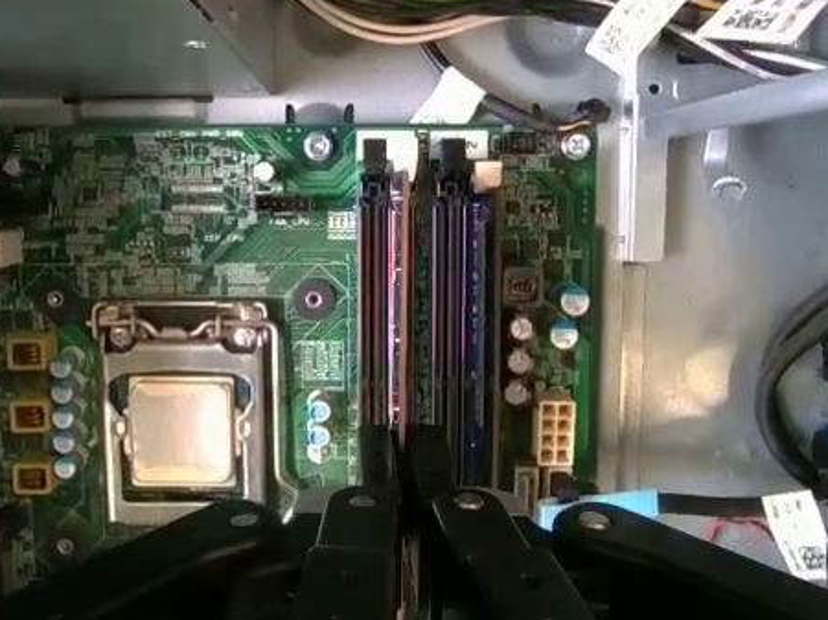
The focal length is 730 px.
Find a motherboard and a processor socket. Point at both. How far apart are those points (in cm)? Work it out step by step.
Motherboard: pixel (63, 339), depth ≈ 21.1 cm
Processor socket: pixel (183, 435), depth ≈ 20.9 cm
Difference across the image ≈ 4.5 cm
Depth difference = 21.1 - 20.9 = 0.2 cm
Straight-line distance = √(difference across the image² + depth difference²) = √(4.5² + 0.2²) = 4.5 cm
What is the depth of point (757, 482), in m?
0.231
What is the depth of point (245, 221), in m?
0.208
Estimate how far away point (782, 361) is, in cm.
21.8
